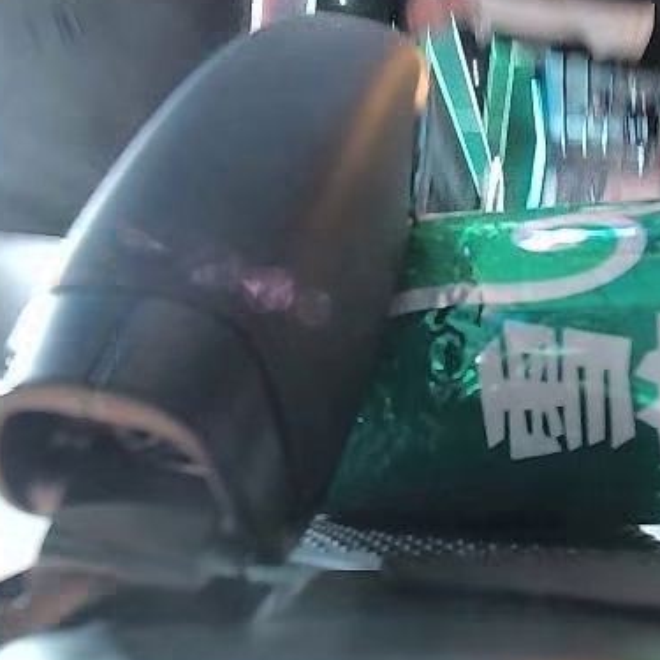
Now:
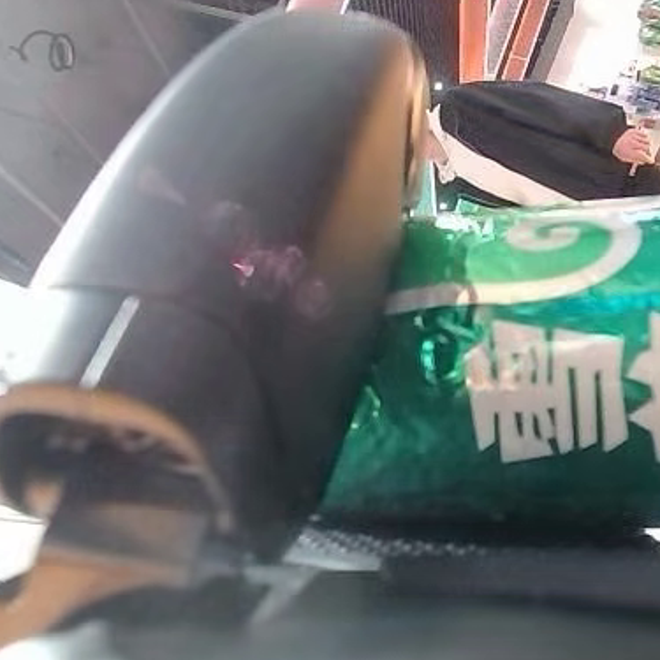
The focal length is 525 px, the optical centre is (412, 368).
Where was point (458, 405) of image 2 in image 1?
moved
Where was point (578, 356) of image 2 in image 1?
moved
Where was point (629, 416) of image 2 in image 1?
moved
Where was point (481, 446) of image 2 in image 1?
moved
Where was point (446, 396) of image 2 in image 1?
moved
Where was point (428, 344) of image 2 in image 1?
moved
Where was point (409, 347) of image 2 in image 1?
moved
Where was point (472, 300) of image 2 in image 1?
moved
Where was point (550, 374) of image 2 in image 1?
moved
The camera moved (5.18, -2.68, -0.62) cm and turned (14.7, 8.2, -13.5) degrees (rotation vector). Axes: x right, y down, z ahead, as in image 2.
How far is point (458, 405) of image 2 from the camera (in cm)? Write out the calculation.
Same point in image 1: it moved, so can't triangulate
Depth by eye ≈ 7.4 cm
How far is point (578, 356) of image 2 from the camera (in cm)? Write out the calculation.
Same point in image 1: it moved, so can't triangulate
Depth by eye ≈ 7.4 cm
